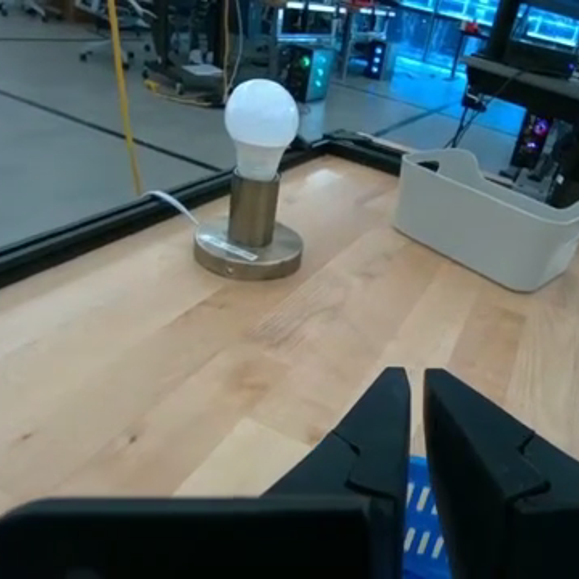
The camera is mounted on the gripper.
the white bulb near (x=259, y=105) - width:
5 centimetres
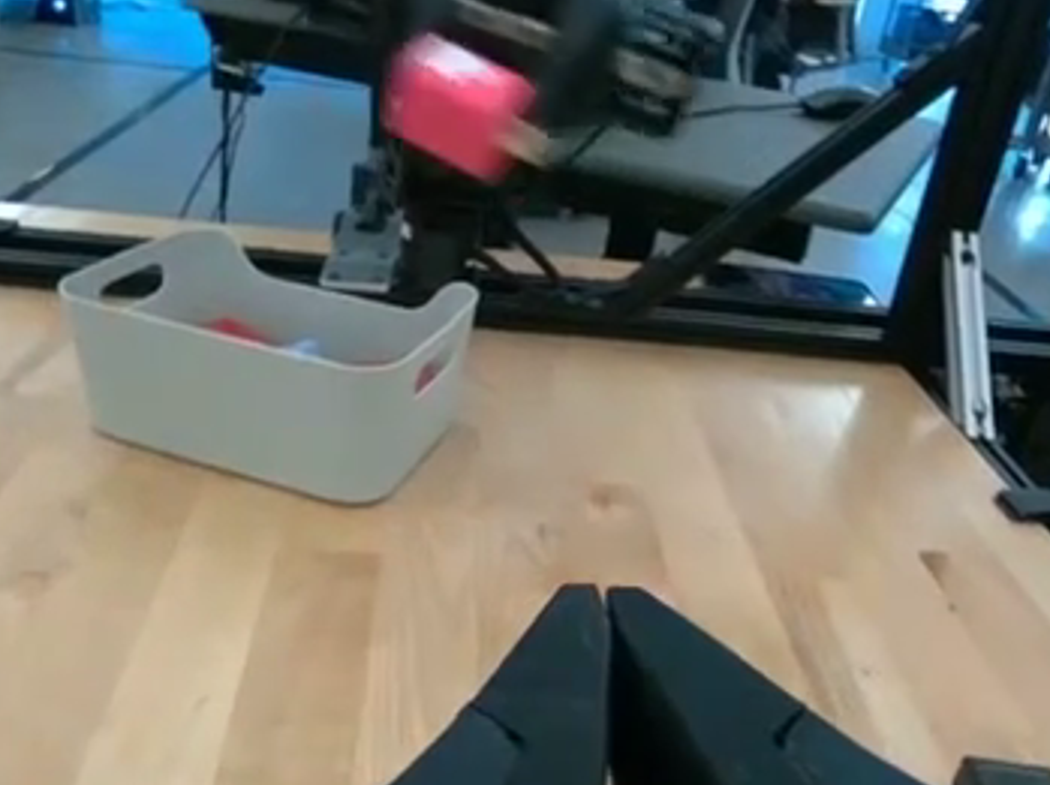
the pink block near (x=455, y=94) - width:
5 centimetres
